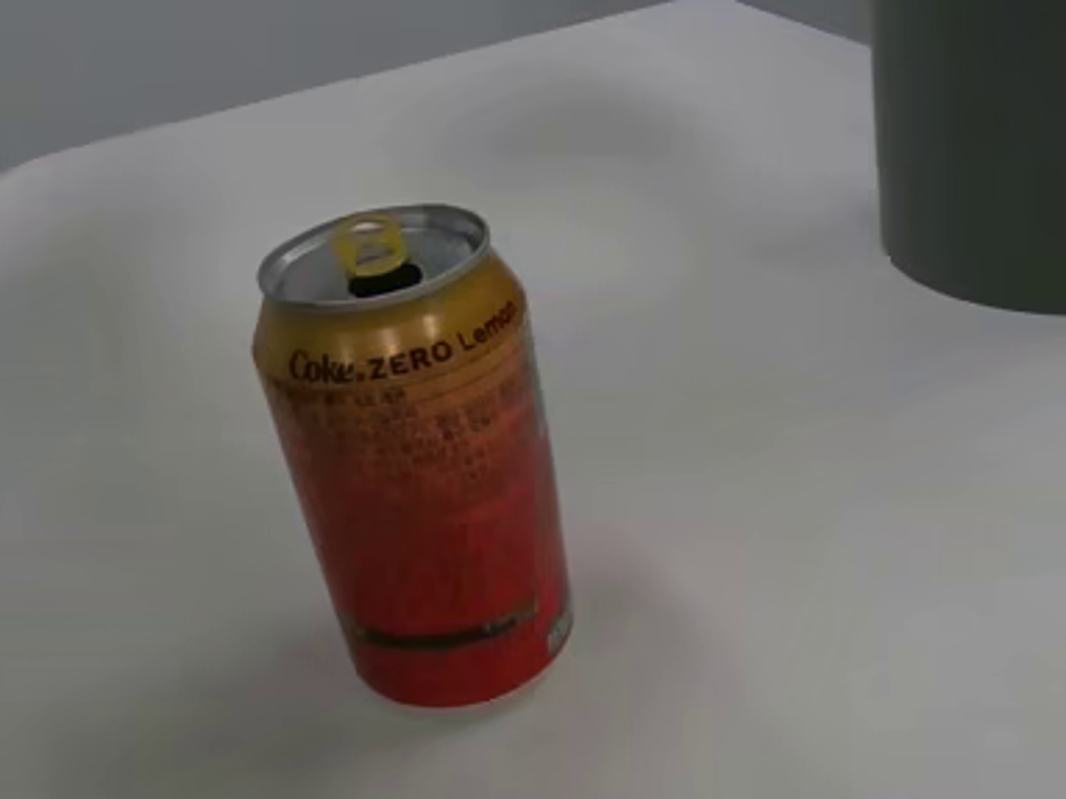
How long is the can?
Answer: approx. 12.5 cm
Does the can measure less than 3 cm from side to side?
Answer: no
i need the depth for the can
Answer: approx. 23.5 cm
